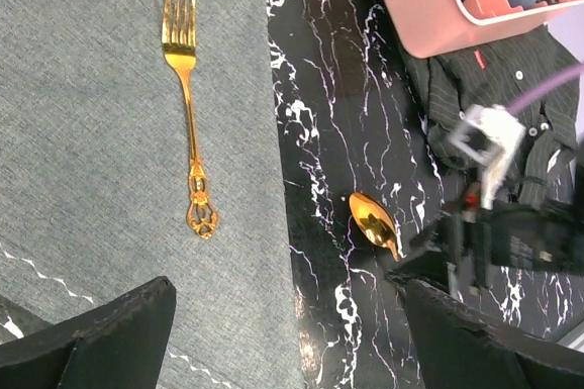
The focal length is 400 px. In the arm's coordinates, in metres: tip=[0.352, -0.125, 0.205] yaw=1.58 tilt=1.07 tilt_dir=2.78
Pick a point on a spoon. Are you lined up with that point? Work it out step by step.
Spoon: pixel (371, 217)
Going straight down, the gripper lands at: (161, 279)
Error right in the picture ~ 0.216 m
Error up in the picture ~ 0.067 m
Picture right, in the arm's axes = (cos(yaw), sin(yaw)) = (cos(1.58), sin(1.58)) = (-0.009, 1.000)
Picture up, in the arm's axes = (-sin(yaw), cos(yaw)) = (-1.000, -0.009)
Move = error right * picture right + error up * picture up = 0.216 * (-0.009, 1.000) + 0.067 * (-1.000, -0.009) = (-0.069, 0.215) m
New position = tip + move = (0.352, -0.125) + (-0.069, 0.215) = (0.283, 0.090) m
Distance to move = sqrt((-0.069)**2 + 0.215**2) = 0.226 m
Lined up (within 0.02 m)? 0.226 >= 0.02, so no
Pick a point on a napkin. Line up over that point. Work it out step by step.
Napkin: pixel (81, 142)
Going straight down, the gripper lands at: (161, 279)
Error right in the picture ~ -0.061 m
Error up in the picture ~ 0.099 m
Picture right, in the arm's axes = (cos(yaw), sin(yaw)) = (cos(1.58), sin(1.58)) = (-0.009, 1.000)
Picture up, in the arm's axes = (-sin(yaw), cos(yaw)) = (-1.000, -0.009)
Move = error right * picture right + error up * picture up = -0.061 * (-0.009, 1.000) + 0.099 * (-1.000, -0.009) = (-0.098, -0.062) m
New position = tip + move = (0.352, -0.125) + (-0.098, -0.062) = (0.254, -0.187) m
Distance to move = sqrt((-0.098)**2 + (-0.062)**2) = 0.116 m
Lined up before moving (within 0.02 m)? 0.116 >= 0.02, so no
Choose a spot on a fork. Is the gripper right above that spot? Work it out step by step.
Fork: pixel (178, 25)
Going straight down, the gripper lands at: (161, 279)
Error right in the picture ~ 0.003 m
Error up in the picture ~ 0.209 m
Picture right, in the arm's axes = (cos(yaw), sin(yaw)) = (cos(1.58), sin(1.58)) = (-0.009, 1.000)
Picture up, in the arm's axes = (-sin(yaw), cos(yaw)) = (-1.000, -0.009)
Move = error right * picture right + error up * picture up = 0.003 * (-0.009, 1.000) + 0.209 * (-1.000, -0.009) = (-0.209, 0.001) m
New position = tip + move = (0.352, -0.125) + (-0.209, 0.001) = (0.143, -0.124) m
Distance to move = sqrt((-0.209)**2 + 0.001**2) = 0.209 m
Lined up (within 0.02 m)? 0.209 >= 0.02, so no
